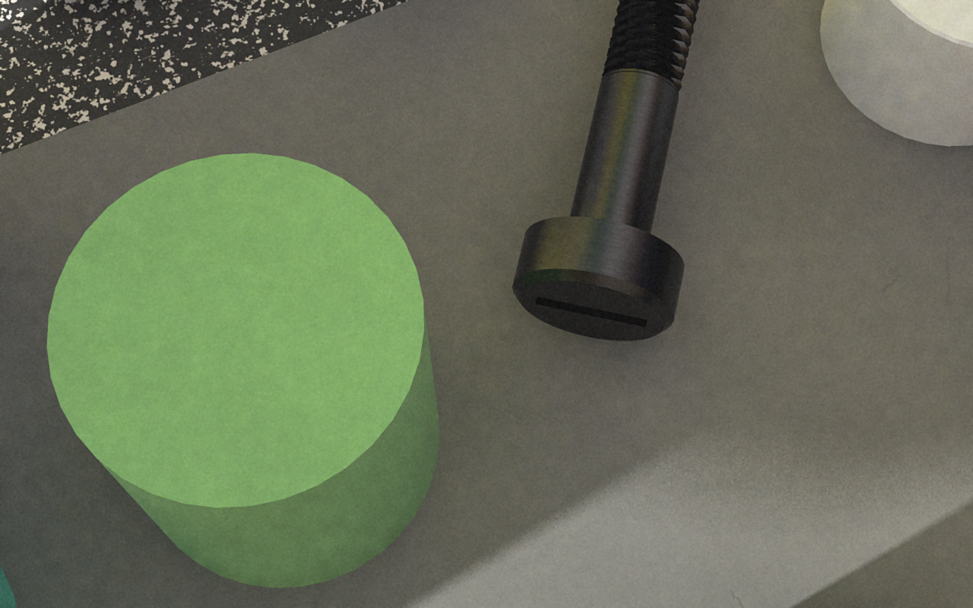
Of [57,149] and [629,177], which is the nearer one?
[629,177]

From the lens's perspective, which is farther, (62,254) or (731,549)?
(62,254)

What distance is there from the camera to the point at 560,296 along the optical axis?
0.286 m

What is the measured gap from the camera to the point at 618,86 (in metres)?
0.298

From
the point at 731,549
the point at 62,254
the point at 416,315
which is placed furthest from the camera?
the point at 62,254

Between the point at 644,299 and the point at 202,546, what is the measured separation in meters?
0.087

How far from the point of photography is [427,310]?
306mm

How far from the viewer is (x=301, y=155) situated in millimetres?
318

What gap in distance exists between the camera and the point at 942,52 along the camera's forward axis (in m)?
0.287

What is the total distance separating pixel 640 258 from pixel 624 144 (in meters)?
0.026

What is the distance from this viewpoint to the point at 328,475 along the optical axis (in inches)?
9.06

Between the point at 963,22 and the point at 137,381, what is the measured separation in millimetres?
159

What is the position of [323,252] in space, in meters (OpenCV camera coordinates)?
(-0.025, -0.008, 0.243)

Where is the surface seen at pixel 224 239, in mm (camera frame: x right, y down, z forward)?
(-41, -10, 244)

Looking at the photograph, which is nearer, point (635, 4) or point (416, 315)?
point (416, 315)

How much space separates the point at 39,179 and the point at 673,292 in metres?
0.130

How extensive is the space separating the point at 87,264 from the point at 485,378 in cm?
8.7

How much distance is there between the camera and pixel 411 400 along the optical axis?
0.240 m

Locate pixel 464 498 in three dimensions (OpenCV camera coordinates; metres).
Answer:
(-0.004, 0.036, 0.293)

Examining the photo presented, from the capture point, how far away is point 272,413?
23.4 centimetres

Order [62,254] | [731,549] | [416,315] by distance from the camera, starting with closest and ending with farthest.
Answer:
[416,315] → [731,549] → [62,254]

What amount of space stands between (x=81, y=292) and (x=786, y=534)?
134 millimetres

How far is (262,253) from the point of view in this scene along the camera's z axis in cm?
24.3
